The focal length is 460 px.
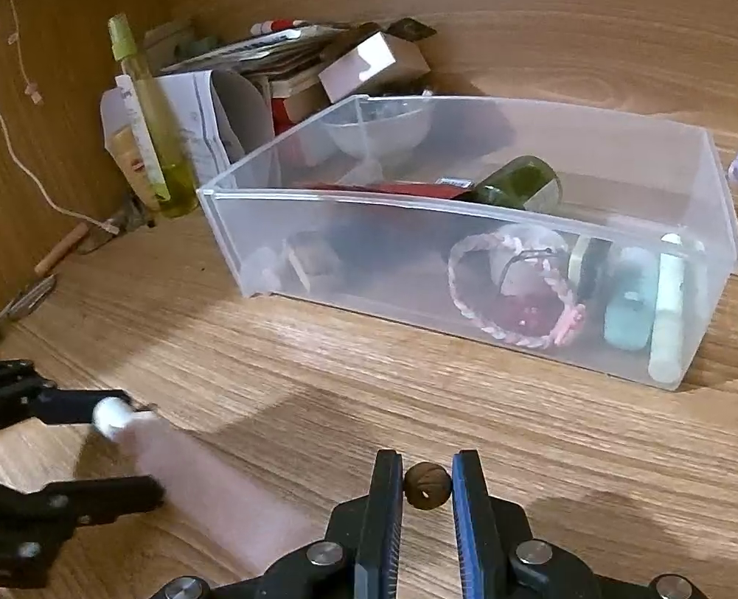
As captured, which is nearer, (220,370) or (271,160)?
(220,370)

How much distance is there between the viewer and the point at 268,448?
18.9 centimetres

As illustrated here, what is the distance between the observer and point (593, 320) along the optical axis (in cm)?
16.5

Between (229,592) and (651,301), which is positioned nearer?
(229,592)

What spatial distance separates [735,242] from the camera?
12.0 cm

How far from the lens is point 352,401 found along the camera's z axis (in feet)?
0.66

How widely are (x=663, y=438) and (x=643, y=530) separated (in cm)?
4.3

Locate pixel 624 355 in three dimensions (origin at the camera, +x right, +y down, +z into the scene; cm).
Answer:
(10.6, 2.1, 16.7)

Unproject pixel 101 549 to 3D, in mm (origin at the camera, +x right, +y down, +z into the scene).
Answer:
(-128, 108, 160)

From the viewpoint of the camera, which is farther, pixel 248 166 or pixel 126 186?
pixel 126 186

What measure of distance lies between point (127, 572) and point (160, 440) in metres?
0.07

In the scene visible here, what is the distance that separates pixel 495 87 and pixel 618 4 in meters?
0.14

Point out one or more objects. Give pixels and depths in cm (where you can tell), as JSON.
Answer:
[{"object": "clear bin", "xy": [717, 188]}, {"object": "small brown bead", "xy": [427, 486], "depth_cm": 11.7}]

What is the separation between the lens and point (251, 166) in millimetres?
261

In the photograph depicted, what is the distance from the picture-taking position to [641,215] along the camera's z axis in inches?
10.45

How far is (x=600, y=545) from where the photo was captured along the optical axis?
0.12 m

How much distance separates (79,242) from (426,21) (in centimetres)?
43.8

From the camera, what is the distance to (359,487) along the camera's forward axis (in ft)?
0.54
